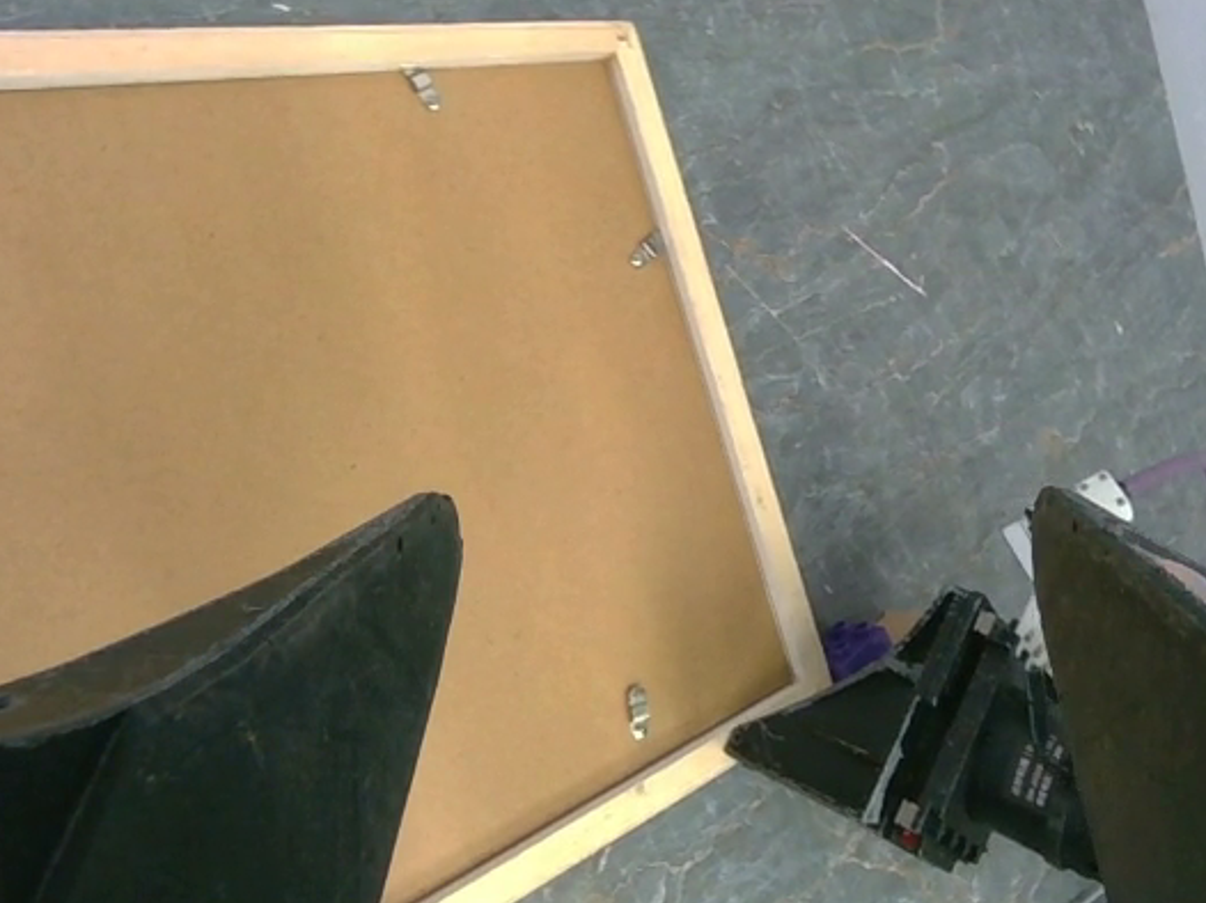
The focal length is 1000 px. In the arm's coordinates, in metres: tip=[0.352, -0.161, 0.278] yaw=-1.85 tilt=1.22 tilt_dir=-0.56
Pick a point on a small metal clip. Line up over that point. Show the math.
Small metal clip: at (633, 700)
Going straight down, the gripper lands at: (317, 584)
Gap right in the picture: about 0.132 m
Gap up in the picture: about -0.045 m
Picture right, in the arm's axes = (cos(yaw), sin(yaw)) = (cos(-1.85), sin(-1.85)) = (-0.276, -0.961)
Picture up, in the arm's axes = (-sin(yaw), cos(yaw)) = (0.961, -0.276)
Move = gap right * picture right + gap up * picture up = 0.132 * (-0.276, -0.961) + (-0.045) * (0.961, -0.276) = (-0.080, -0.114) m
New position = tip + move = (0.352, -0.161) + (-0.080, -0.114) = (0.272, -0.275) m
Length of the move = sqrt((-0.080)^2 + (-0.114)^2) = 0.139 m
Lined up to begin with (within 0.02 m)? 0.139 >= 0.02, so no
